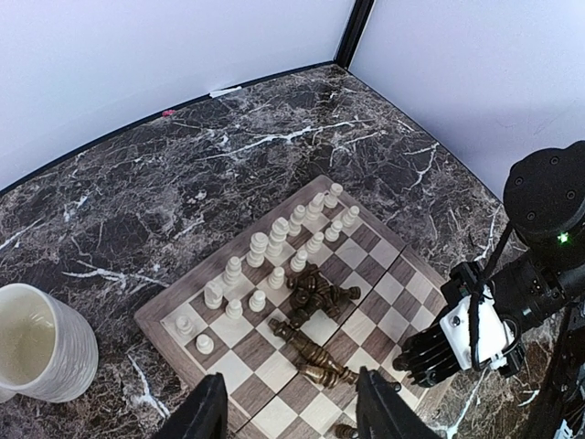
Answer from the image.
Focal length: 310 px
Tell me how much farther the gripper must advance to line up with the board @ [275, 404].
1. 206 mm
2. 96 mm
2
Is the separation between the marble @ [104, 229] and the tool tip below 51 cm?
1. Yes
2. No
1
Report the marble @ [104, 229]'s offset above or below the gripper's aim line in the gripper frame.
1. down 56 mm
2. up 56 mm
1
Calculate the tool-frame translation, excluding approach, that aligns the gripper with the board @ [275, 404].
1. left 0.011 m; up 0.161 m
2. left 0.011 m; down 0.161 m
2
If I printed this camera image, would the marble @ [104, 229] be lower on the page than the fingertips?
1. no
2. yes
1
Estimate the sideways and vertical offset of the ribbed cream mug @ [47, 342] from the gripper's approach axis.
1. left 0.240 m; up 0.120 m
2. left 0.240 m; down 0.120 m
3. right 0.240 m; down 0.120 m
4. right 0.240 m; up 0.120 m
2
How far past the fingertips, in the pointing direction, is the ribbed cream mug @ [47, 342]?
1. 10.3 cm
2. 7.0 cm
1
